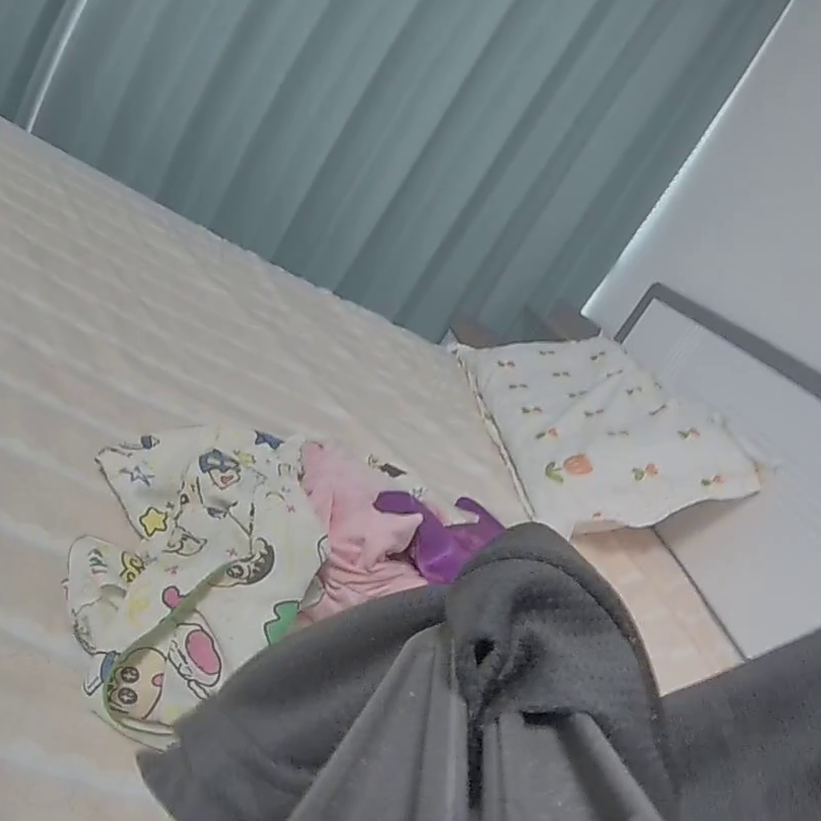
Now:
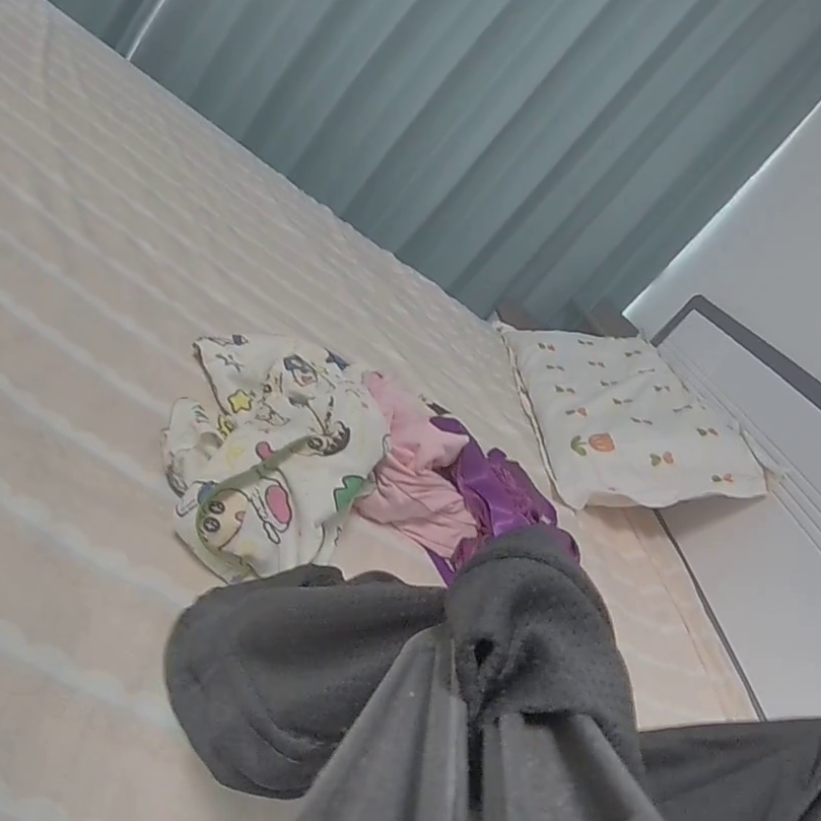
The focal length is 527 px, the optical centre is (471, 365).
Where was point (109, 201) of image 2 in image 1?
out of view
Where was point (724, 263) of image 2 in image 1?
[678, 244]
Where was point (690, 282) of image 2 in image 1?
[646, 269]
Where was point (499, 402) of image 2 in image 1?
[463, 437]
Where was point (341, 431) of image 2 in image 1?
[263, 552]
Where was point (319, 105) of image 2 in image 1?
[234, 143]
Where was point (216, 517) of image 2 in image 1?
[131, 686]
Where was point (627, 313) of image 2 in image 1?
[586, 311]
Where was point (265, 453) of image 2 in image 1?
[174, 600]
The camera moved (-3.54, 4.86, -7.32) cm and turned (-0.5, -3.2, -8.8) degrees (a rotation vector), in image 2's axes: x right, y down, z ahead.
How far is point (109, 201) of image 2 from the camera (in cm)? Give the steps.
Match in image 1: out of view, so can't triangulate
Depth ~ 56.7 cm
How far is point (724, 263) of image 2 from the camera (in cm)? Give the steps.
Match in image 1: (678, 244)
Lens distortion: too large to triangulate
Depth ~ 146.5 cm
